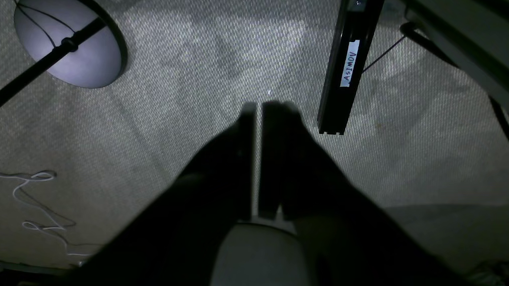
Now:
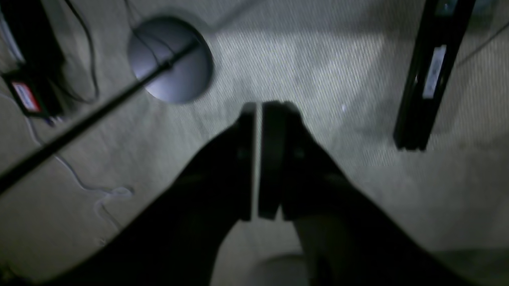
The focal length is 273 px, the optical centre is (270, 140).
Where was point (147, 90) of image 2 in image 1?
[50, 71]
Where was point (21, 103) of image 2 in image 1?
out of view
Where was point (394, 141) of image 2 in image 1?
[318, 123]
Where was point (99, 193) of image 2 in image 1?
[18, 179]
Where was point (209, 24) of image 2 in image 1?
[115, 2]
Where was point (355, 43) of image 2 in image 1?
[277, 29]
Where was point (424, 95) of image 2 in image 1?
[341, 83]
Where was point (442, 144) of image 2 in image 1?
[360, 125]
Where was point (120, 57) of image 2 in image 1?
[8, 34]
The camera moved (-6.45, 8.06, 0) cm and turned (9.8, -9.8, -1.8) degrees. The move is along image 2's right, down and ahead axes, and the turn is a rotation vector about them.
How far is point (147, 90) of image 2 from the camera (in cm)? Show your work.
In image 1: (50, 71)
Lens distortion: small
Without the rotation = (50, 71) rotated by (-9.8, 9.8, 1.8) degrees = (124, 119)
Shift in y = 119 - 90 = 29 px
Pixels from centre = 119 - 140 = -21 px
Depth = (focal length * move down - pixels from centre * move ahead) / shift = (273 * 8.06 - (-21) * 0) / 29 = (2200.38 - 0) / 29 = 2200.38 / 29 = 75.9 cm
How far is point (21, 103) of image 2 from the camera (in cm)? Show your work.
In image 1: out of view, so can't triangulate
Estimated depth ~ 75.5 cm
